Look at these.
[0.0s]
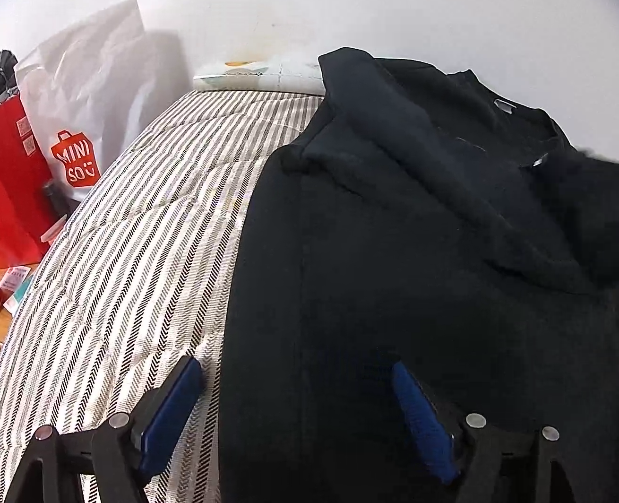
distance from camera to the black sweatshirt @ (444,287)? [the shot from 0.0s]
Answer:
About 139 mm
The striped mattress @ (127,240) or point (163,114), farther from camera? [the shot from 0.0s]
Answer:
Point (163,114)
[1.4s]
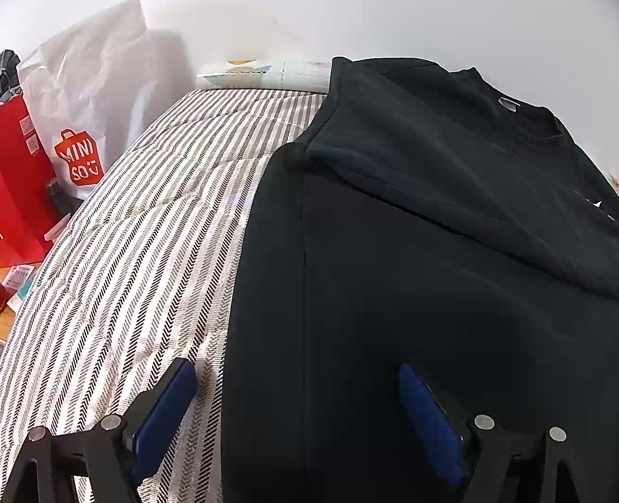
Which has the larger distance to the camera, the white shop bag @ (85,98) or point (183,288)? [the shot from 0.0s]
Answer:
The white shop bag @ (85,98)
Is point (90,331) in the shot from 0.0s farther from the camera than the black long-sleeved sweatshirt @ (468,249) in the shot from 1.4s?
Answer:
No
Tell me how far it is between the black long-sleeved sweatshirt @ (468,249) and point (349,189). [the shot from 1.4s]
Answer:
About 82 mm
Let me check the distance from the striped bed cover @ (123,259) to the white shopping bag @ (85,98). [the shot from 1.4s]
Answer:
About 302 mm
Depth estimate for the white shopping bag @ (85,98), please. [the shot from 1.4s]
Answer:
About 257 mm
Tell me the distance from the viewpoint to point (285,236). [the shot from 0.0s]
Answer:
About 150 mm
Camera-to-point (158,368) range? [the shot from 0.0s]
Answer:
About 104 mm
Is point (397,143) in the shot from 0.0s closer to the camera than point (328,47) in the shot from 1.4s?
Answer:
Yes
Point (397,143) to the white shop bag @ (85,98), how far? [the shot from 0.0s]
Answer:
About 375 mm
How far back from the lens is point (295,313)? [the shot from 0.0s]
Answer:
About 122 mm
